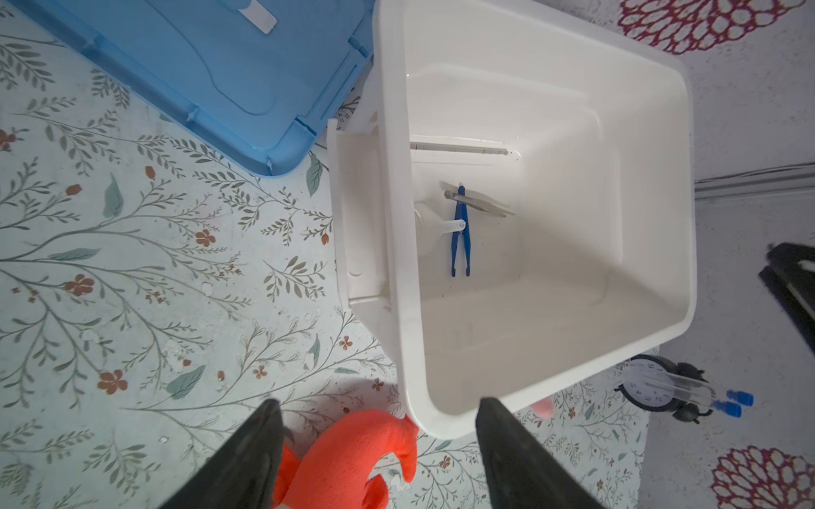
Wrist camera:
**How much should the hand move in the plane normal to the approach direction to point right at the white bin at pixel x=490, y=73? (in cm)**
The sideways and vertical offset from the gripper's axis to the white bin at pixel x=490, y=73 is 9.4 cm right and 10.6 cm up.

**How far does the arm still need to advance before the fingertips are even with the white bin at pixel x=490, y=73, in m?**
Measured along the approach axis, the fingertips are short of the white bin at pixel x=490, y=73 by 0.216 m.

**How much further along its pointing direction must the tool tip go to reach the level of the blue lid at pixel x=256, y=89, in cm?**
Moving straight along its axis, the tool tip reaches the level of the blue lid at pixel x=256, y=89 after 24.3 cm.

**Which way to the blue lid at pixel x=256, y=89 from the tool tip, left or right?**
Compared with the jaws, the blue lid at pixel x=256, y=89 is off to the left.

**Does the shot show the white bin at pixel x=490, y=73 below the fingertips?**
No.

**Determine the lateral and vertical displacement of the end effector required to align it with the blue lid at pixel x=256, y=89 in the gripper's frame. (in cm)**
To line the gripper up with the blue lid at pixel x=256, y=89 in its own frame, it should move 11.5 cm left and 9.5 cm up.

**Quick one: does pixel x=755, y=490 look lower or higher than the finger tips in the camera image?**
Pixel x=755, y=490 is lower in the camera image.

